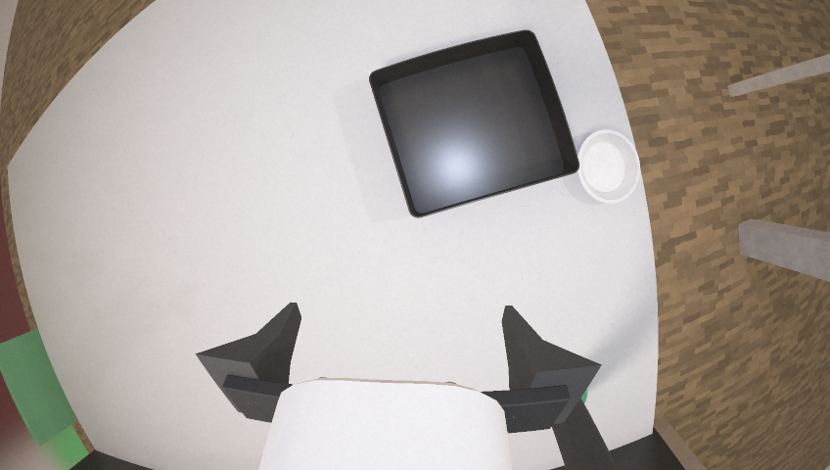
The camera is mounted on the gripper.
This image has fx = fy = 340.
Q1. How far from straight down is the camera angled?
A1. 10°

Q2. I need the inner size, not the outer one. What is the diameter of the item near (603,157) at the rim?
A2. 8.9 cm

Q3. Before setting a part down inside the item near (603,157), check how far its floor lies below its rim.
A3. 1.7 cm

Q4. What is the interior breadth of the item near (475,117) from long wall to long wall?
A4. 18.3 cm

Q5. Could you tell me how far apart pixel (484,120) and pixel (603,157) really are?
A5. 17.2 cm

